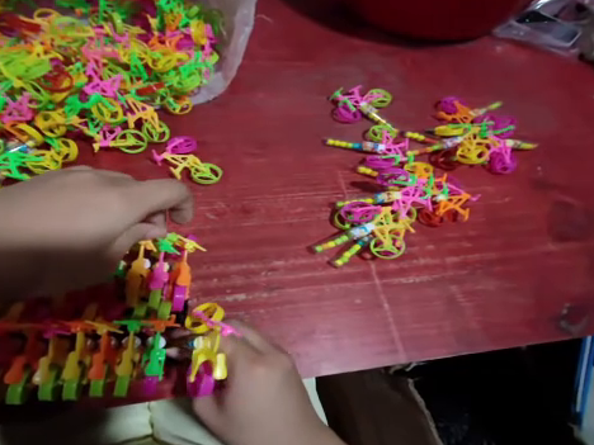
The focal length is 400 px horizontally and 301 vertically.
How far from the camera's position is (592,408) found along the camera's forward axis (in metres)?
1.088

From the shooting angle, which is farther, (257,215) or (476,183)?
(476,183)

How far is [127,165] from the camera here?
388 mm

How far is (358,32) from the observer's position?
1.953ft

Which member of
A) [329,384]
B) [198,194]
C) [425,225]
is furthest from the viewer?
[329,384]

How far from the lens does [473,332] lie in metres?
0.381

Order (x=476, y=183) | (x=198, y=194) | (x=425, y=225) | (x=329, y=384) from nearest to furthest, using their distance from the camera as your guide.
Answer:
(x=198, y=194), (x=425, y=225), (x=476, y=183), (x=329, y=384)

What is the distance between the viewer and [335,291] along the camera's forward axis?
14.56 inches

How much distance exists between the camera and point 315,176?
43.2cm

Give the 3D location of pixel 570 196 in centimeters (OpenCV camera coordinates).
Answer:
(30.6, -3.7, 50.3)

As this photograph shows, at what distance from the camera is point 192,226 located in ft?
1.215

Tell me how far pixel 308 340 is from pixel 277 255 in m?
0.103

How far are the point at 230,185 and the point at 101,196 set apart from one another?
229 mm

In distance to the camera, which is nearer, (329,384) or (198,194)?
(198,194)

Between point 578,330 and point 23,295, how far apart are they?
46.8 centimetres

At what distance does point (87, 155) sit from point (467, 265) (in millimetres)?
410

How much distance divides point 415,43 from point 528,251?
0.400m

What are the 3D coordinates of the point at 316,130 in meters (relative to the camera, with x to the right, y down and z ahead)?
(0.018, -0.136, 0.465)

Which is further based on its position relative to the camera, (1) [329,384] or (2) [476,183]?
(1) [329,384]

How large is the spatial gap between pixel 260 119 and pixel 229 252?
210 mm

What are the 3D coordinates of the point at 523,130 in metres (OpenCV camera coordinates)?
(0.271, -0.147, 0.540)

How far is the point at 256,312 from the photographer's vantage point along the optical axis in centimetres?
34.0

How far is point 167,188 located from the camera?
0.207 meters
